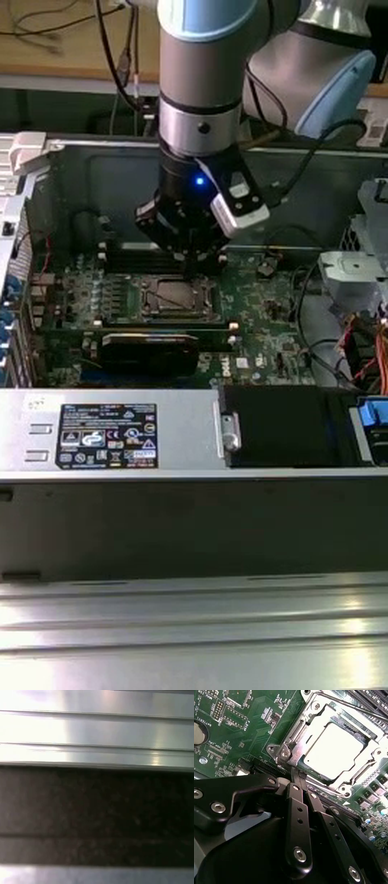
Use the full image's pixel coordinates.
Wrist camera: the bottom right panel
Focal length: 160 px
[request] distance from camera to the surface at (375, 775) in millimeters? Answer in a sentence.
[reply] The camera is 163 mm from the surface at (375, 775).
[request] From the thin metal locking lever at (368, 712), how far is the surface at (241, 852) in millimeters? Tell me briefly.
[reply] ~136 mm
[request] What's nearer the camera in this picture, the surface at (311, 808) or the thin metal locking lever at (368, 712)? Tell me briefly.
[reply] the surface at (311, 808)
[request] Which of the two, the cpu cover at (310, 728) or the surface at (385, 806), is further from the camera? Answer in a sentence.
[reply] I'd go with the surface at (385, 806).
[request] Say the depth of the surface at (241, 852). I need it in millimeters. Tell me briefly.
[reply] 63 mm from the camera.
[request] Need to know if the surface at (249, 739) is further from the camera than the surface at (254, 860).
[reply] Yes
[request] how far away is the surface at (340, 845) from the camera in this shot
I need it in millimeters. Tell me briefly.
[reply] Maybe 79 mm.
